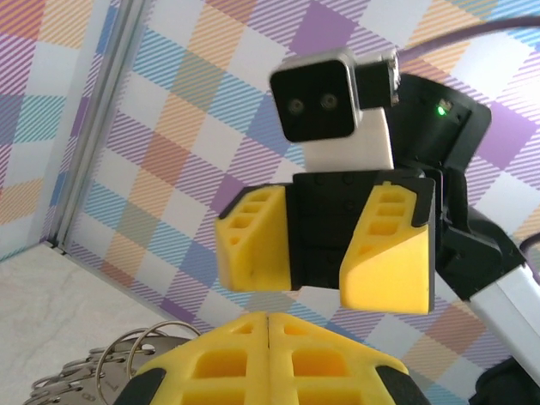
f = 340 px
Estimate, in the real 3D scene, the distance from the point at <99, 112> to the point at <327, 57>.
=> 0.650 metres.
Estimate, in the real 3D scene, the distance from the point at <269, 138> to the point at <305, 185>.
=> 0.478 metres.
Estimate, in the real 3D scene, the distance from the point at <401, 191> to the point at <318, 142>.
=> 0.059 metres.
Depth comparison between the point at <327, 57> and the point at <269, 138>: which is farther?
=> The point at <269, 138>.
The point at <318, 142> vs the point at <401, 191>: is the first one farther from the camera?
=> Yes.
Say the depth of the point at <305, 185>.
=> 0.194 metres.
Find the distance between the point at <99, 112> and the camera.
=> 0.682 metres.
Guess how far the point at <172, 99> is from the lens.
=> 0.674 metres.
